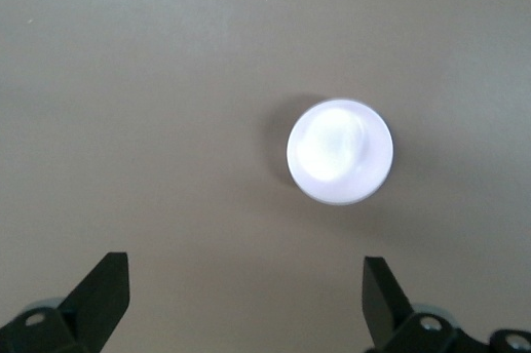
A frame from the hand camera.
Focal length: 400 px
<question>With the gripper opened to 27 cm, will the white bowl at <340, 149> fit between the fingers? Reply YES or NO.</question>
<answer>YES</answer>
